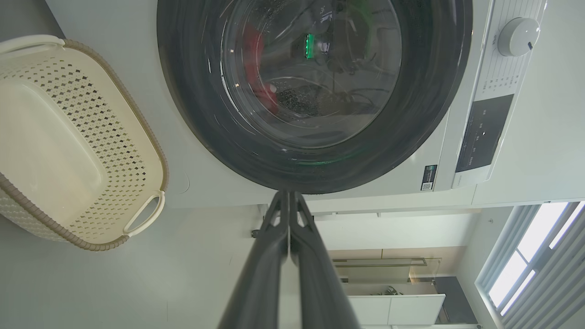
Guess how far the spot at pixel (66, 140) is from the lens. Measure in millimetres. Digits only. 390
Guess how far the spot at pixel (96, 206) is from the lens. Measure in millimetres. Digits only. 362
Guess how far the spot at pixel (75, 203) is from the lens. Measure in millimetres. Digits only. 353
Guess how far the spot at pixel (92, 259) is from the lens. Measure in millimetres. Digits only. 445
